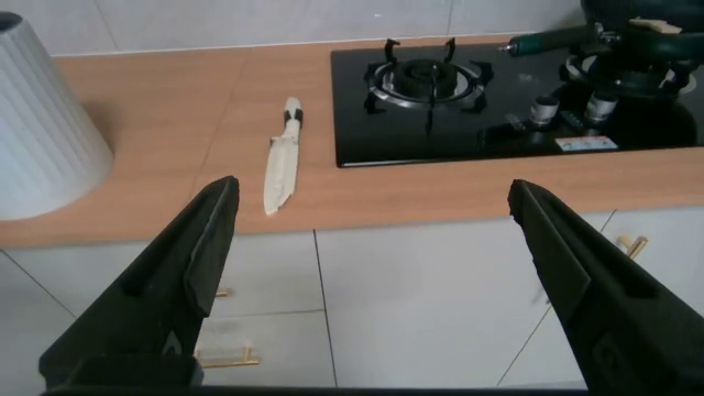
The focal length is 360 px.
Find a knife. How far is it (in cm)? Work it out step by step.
Position in the image: (284, 160)
Endpoints: (268, 154), (298, 158)
Apparent span = sqrt((298 - 268)^2 + (158 - 154)^2) = 30 px
Actual span ≈ 4.4 cm
Distance = focal length * actual span / apparent span = 360 * 4.4 / 30 = 52.8 cm
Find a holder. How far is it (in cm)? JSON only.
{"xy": [40, 121], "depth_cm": 40.0}
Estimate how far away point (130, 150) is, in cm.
54.6
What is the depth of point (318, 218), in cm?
43.2
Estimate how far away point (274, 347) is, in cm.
72.5
